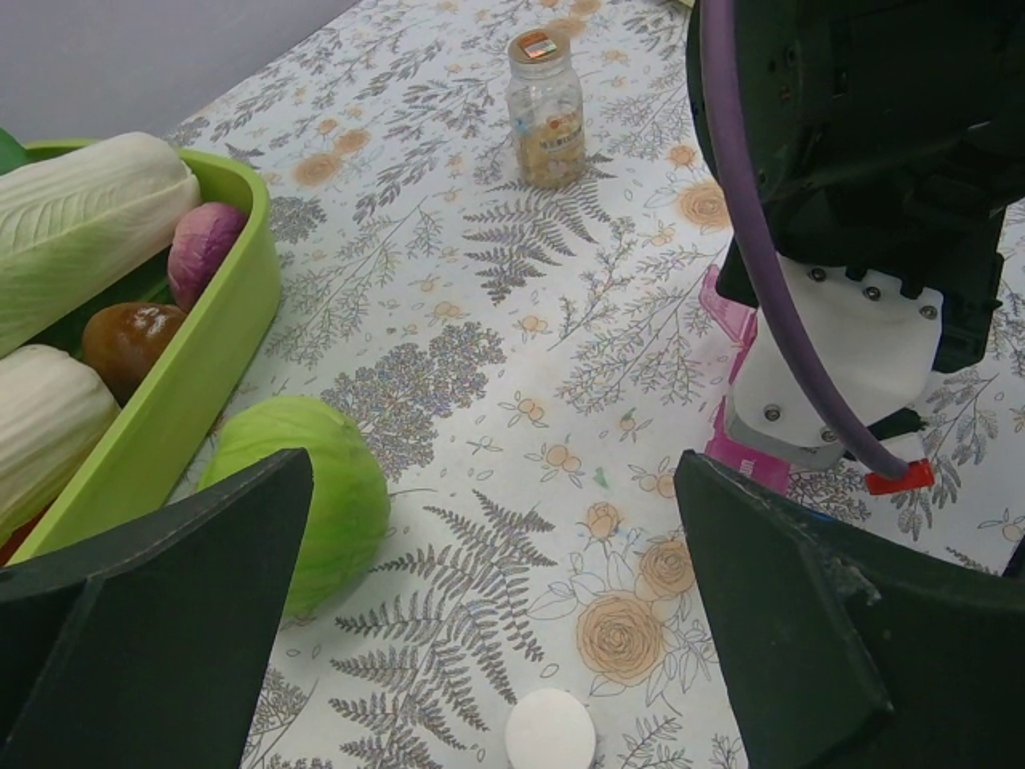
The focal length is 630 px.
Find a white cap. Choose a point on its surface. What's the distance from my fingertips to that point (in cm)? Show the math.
Where the fingertips would meet: pixel (494, 466), depth ≈ 14.9 cm
White cap: pixel (550, 732), depth ≈ 27.2 cm
Ahead = object depth - fingertip depth = 27.2 - 14.9 = 12.3 cm
Right of the fingertips ≈ 2.3 cm
Down from the fingertips ≈ 13.1 cm
Total distance = sqrt(ahead^2 + right^2 + down^2) = sqrt(12.3^2 + 2.3^2 + 13.1^2) = 18.1 cm
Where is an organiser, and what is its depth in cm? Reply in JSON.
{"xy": [734, 329], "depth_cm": 36.3}
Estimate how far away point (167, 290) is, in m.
0.404
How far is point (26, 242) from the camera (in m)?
0.322
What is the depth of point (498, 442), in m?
0.355
